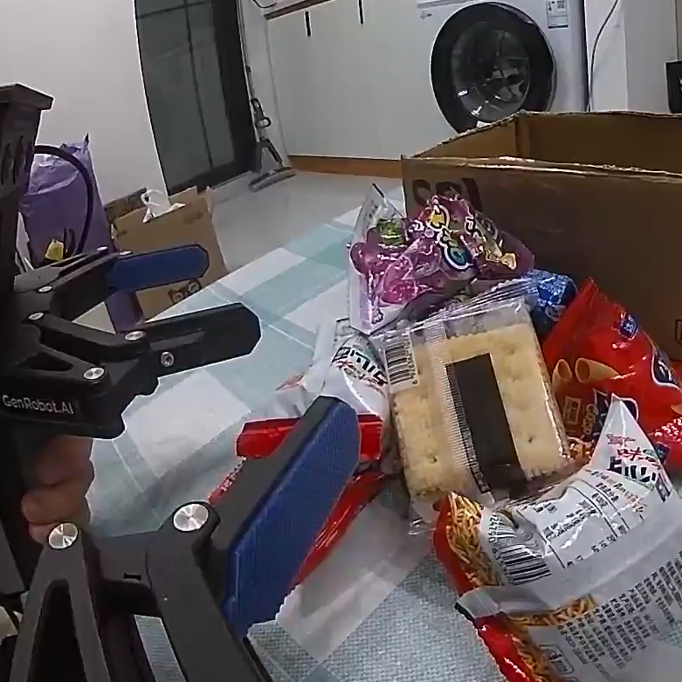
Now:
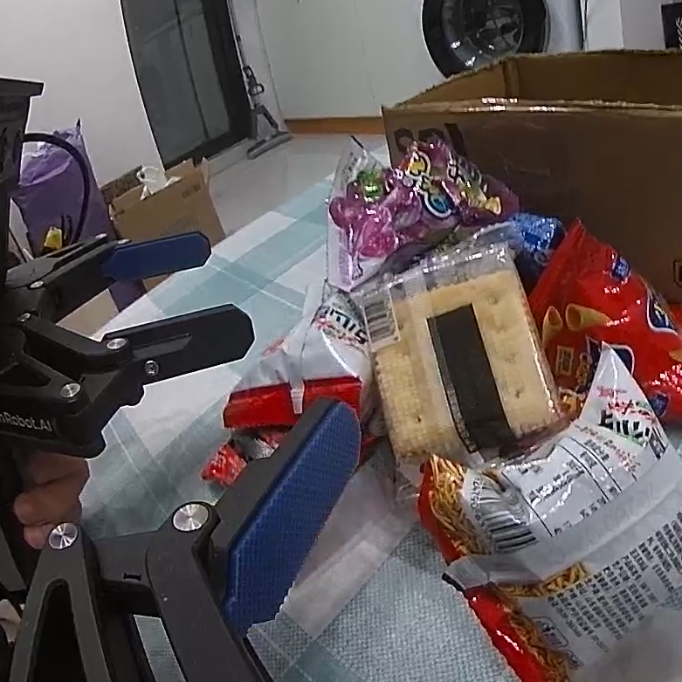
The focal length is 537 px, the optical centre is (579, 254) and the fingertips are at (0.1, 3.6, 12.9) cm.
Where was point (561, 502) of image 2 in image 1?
[574, 537]
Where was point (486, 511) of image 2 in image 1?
[503, 545]
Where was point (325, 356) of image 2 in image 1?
[345, 395]
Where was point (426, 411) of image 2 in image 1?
[442, 452]
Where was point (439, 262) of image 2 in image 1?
[458, 312]
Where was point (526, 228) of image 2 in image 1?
[538, 283]
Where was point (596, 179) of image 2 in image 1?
[607, 240]
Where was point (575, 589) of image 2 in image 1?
[584, 619]
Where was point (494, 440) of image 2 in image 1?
[505, 482]
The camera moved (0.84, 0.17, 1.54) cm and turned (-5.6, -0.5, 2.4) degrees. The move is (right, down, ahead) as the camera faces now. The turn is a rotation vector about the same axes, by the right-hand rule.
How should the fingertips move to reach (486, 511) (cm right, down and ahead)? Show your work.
Match in image 1: (503, 545)
Lens distortion: significant, but it mostly cancels in the depth
Corrected for the turn = (503, 545) rotated by (5.6, 0.5, -2.4) degrees = (522, 483)
Shift in x = 522 - 486 = 36 px
Pixels from centre = 522 - 579 = -57 px
Depth = (focal length * move right - pixels from centre * move ahead) / shift = (537 * 0.84 - (-57) * 1.54) / 36 = (451.08 - (-87.78)) / 36 = 538.86 / 36 = 15.0 cm
Right of the camera ≈ -2.8 cm
Down from the camera ≈ 7.9 cm
From the fingertips = (right, down, depth) - fingertips = (-2.8, 7.9, 15.0) - (0.1, 3.6, 12.9) = (-2.9, 4.3, 2.1) cm
Between the fingers? no
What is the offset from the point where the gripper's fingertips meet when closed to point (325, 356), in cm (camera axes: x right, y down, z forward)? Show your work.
Match in image 1: (345, 395)
Lens distortion: too large to triangulate
Estimated depth ≈ 21.0 cm
Right of the camera ≈ -11.0 cm
Down from the camera ≈ 4.4 cm
From the fingertips = (right, down, depth) - fingertips = (-11.0, 4.4, 21.0) - (0.1, 3.6, 12.9) = (-11.1, 0.8, 8.1) cm
Between the fingers? no
